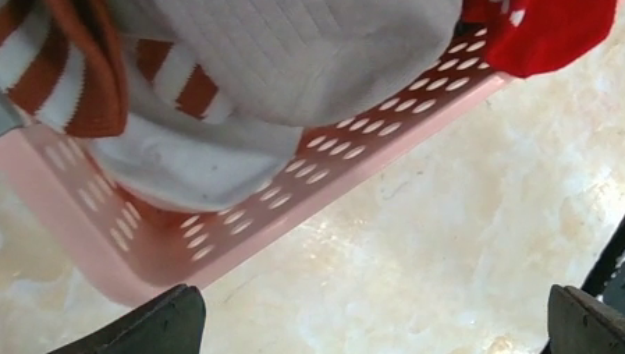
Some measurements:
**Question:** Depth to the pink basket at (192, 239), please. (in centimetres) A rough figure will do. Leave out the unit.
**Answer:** 21

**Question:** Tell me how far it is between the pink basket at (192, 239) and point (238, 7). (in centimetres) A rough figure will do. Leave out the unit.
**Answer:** 8

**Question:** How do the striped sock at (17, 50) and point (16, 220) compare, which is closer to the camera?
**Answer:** striped sock at (17, 50)

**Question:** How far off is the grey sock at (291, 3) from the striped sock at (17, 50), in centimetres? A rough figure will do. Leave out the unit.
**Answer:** 9

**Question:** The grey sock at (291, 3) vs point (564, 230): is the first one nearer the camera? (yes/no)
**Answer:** yes

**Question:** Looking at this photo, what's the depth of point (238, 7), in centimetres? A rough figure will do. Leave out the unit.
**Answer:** 17

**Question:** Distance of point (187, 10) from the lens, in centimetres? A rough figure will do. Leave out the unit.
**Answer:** 17

